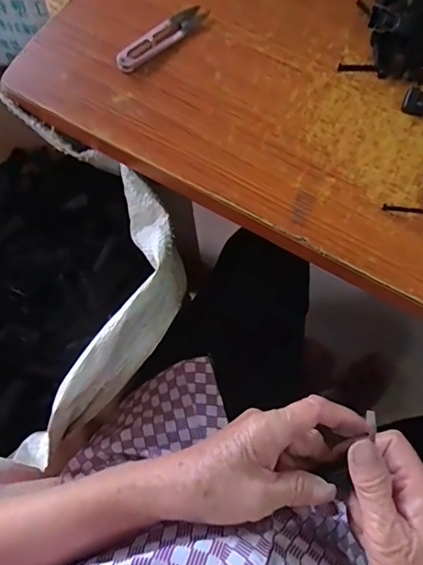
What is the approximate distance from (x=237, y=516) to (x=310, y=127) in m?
0.322

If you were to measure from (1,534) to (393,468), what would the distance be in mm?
258

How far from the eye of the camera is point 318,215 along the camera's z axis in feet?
1.279

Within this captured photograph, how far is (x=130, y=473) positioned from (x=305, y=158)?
0.951ft

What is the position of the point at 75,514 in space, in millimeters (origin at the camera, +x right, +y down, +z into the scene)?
(-87, 148, 299)

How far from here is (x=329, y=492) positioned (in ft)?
1.016

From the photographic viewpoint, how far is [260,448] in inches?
11.95

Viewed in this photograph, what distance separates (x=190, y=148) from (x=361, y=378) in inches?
25.67

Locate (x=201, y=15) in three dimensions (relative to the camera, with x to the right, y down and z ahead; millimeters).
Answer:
(-10, -262, 447)

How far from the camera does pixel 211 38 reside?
0.443 m

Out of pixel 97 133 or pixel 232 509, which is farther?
pixel 97 133

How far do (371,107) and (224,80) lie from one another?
0.454 feet

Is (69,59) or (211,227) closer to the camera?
(69,59)

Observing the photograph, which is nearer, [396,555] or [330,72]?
[396,555]

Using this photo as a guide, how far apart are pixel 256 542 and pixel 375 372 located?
2.240ft

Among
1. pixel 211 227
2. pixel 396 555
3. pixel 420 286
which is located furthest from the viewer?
pixel 211 227

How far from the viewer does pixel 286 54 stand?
1.426ft

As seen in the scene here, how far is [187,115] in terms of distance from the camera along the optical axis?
420mm

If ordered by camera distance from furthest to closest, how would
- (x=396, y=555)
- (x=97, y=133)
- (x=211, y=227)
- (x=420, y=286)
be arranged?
(x=211, y=227)
(x=97, y=133)
(x=420, y=286)
(x=396, y=555)

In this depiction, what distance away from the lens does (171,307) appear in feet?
1.464

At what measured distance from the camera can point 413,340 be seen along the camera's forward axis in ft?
3.056

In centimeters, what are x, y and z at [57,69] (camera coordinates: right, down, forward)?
(-14.2, -19.6, 42.5)

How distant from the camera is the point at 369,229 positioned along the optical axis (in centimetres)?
38.4
